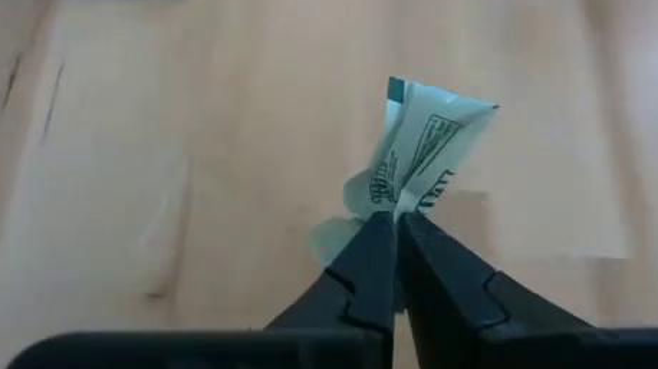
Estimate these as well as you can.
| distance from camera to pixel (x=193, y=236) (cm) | 13.1 |
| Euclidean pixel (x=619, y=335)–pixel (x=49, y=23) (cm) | 16.6 |
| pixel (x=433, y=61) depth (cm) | 15.2 |
